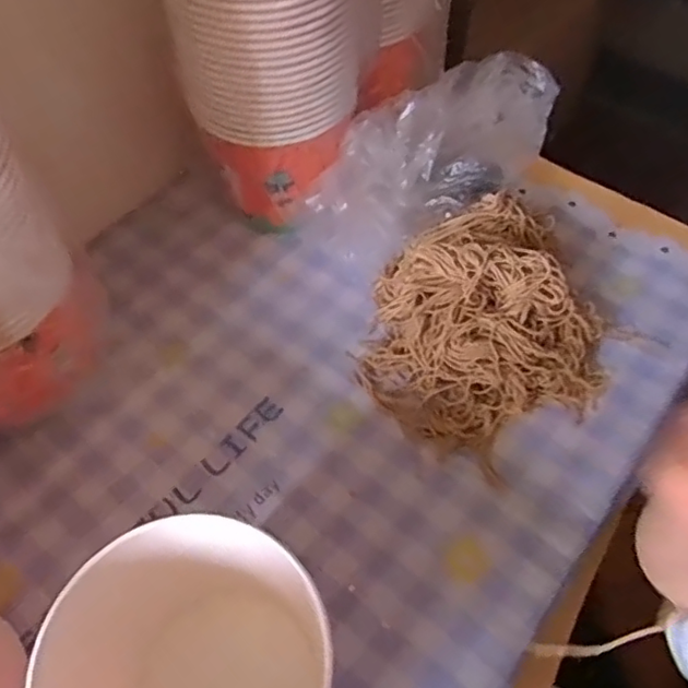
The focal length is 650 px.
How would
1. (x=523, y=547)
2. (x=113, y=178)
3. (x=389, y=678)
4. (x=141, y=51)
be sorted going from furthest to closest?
(x=113, y=178), (x=141, y=51), (x=523, y=547), (x=389, y=678)

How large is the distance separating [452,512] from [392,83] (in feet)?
1.50

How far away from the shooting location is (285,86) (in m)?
0.56

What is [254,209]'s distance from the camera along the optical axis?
0.68 meters

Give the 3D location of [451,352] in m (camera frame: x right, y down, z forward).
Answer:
(0.097, 0.007, 0.584)

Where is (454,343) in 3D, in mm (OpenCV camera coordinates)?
(99, 0, 583)

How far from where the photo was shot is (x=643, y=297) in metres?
0.69

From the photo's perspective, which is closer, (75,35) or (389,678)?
(389,678)

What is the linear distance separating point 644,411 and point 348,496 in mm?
290

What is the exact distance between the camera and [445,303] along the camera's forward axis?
1.981ft

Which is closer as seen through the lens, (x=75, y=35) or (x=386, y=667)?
(x=386, y=667)

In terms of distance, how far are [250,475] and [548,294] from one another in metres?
0.32

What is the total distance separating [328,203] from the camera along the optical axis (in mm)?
610

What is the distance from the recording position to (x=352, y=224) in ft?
2.05

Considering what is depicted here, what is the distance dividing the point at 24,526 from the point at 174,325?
22.3cm

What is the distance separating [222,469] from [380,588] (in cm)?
16.9

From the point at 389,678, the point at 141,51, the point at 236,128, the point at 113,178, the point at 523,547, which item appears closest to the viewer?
the point at 389,678

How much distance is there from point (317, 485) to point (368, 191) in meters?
0.28

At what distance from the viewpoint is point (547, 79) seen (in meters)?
0.74

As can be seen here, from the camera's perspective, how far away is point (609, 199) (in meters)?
0.76

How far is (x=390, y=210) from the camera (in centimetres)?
65.1

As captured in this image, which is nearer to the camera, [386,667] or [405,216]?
[386,667]

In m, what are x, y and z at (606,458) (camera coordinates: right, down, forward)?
(0.232, 0.101, 0.573)
